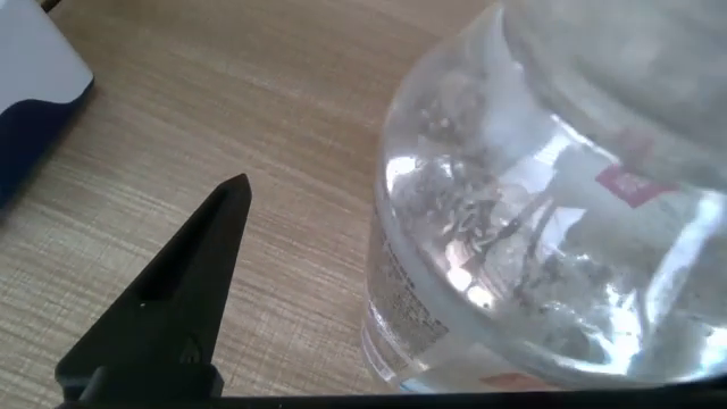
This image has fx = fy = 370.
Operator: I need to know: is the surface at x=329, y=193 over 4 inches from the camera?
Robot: Yes.
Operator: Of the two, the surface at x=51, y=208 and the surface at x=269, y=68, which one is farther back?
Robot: surface at x=269, y=68
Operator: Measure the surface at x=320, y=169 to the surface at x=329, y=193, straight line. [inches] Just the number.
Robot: 0.6
